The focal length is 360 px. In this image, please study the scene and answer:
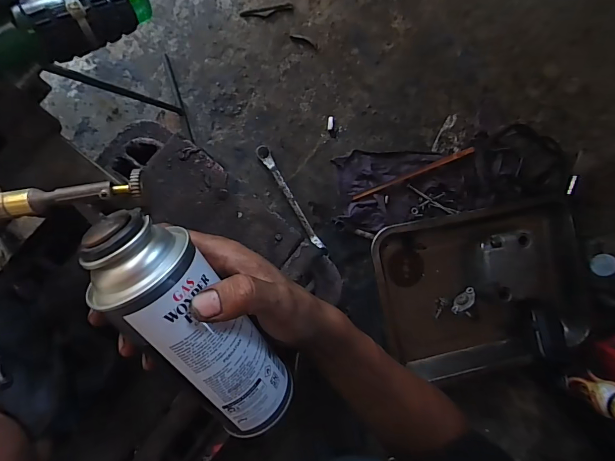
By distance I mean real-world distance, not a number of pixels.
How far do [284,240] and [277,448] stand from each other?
1.473 ft

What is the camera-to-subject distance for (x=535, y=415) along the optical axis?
2.033ft

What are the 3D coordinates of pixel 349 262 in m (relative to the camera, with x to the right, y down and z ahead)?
(0.071, 0.055, 0.622)

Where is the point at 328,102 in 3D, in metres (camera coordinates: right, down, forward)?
(0.037, -0.225, 0.640)

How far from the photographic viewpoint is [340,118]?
637 mm

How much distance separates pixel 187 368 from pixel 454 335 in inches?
20.61

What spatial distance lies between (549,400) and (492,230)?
302 mm

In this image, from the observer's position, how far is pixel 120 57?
1.987 ft

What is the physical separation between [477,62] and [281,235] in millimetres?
531

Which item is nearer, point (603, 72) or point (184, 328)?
point (184, 328)

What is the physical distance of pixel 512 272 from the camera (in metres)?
0.570

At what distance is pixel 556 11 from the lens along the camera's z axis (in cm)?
63.3

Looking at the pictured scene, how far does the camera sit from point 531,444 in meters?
0.621

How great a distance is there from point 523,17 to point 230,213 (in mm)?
656

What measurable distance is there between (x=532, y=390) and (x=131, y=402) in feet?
2.048

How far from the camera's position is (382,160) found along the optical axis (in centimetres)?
63.1

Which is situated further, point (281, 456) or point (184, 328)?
point (281, 456)

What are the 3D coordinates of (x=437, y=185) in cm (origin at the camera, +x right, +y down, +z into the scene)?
(22.2, -7.7, 61.7)

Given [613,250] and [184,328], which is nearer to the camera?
[184,328]

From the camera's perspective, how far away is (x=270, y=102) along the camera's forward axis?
0.634 metres

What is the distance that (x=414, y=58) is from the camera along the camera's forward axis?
2.111 feet
